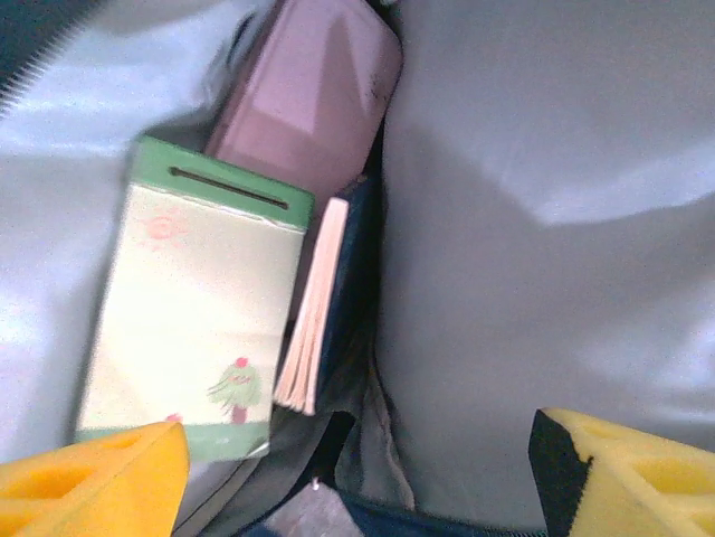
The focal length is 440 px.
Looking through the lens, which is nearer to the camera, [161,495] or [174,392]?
[161,495]

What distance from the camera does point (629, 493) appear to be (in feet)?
0.20

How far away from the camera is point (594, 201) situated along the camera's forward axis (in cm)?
18.1

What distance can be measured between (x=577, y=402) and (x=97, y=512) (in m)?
0.19

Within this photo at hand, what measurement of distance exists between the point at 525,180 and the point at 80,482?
0.19 meters

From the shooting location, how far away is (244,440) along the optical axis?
0.22m

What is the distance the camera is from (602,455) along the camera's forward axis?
6.9cm

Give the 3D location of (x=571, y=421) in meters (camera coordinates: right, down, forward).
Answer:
(0.042, 0.029, 0.083)

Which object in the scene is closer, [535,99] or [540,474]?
[540,474]

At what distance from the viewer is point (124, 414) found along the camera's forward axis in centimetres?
18.8

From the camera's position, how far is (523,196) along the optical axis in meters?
0.20

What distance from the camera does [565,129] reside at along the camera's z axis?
18.6 centimetres

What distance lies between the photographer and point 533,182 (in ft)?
0.63

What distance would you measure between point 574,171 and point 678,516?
0.16 meters

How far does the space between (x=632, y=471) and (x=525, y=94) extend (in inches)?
6.79

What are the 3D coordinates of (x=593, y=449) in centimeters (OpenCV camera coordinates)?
(4.0, 2.9, 7.1)
